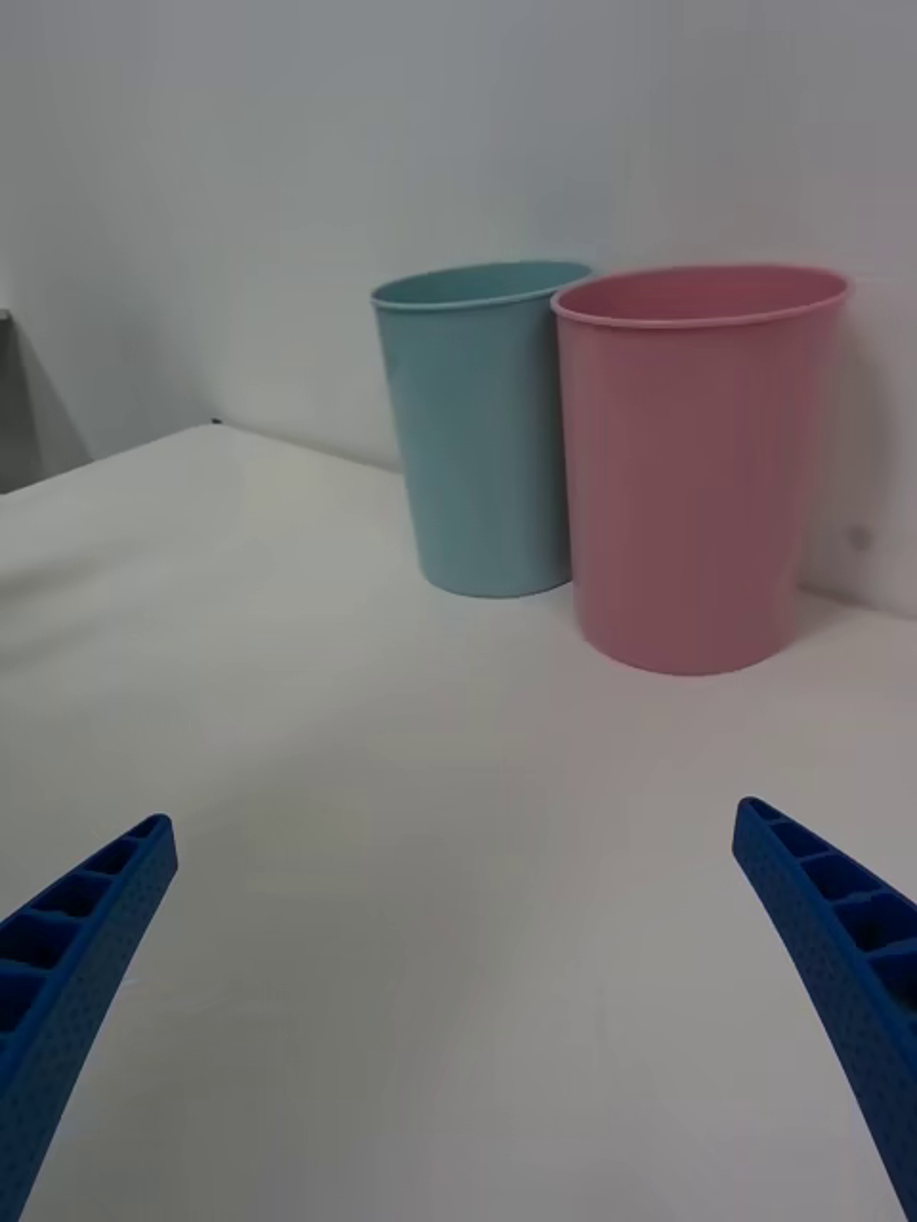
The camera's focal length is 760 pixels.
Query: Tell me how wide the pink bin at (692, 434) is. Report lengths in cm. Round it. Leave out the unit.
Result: 14
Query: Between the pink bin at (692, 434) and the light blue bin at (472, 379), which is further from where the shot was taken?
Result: light blue bin
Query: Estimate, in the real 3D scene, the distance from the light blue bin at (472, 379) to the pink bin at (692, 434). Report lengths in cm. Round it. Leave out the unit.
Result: 16
